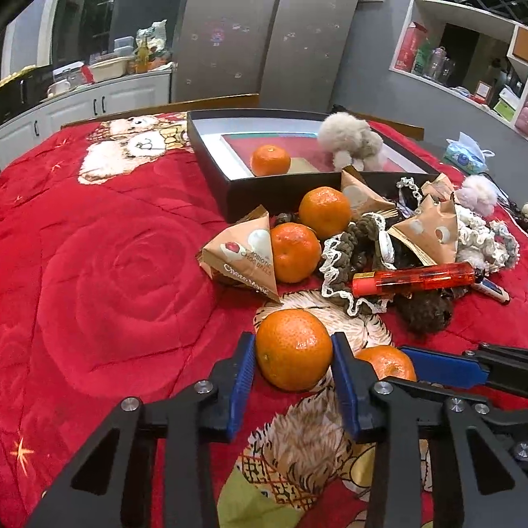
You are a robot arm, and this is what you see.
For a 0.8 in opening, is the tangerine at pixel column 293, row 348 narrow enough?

Nope.

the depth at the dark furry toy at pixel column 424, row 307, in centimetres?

13.7 cm.

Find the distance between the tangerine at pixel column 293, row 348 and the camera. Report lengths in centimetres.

10.1 cm.

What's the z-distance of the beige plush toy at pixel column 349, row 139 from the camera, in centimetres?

25.3 cm.

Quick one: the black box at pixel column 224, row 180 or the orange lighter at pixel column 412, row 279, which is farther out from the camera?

The black box.

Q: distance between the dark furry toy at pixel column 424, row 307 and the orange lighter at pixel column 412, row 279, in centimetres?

1.9 cm.

